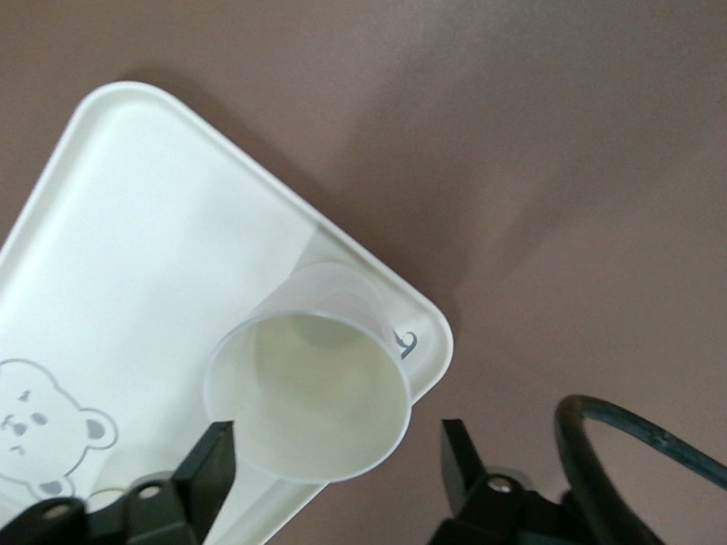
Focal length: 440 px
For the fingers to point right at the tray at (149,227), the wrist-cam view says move up.
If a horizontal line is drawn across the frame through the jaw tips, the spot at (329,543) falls below it.
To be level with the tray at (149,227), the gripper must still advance 73 mm.
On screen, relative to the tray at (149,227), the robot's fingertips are lower.
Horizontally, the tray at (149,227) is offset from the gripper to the left.
